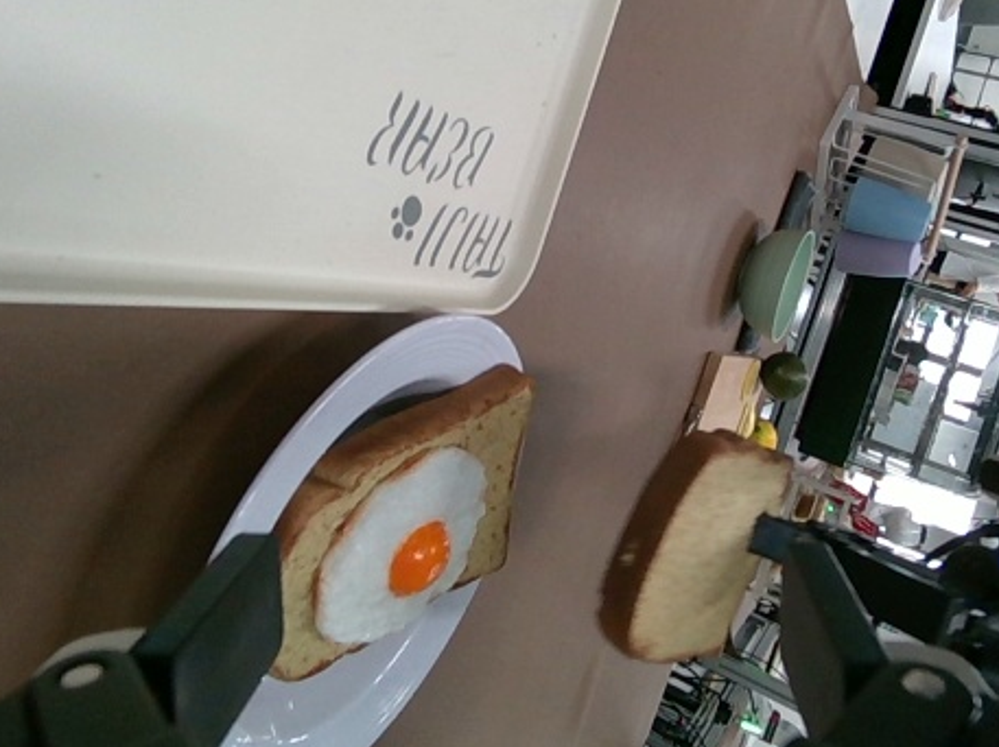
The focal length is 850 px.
The tray @ (245, 12), relative to the gripper: left side or right side? Tell me briefly.
Answer: Left, as far as I can tell.
In gripper-forward terms, how far away is the fried egg from the tips? Tell me briefly.
Answer: 0.175 m forward.
To center the plate @ (309, 728) on the gripper's axis, what sideways and vertical motion is required? Answer in a sentence.
Answer: Shift it 0.107 m to the left and 0.149 m down.
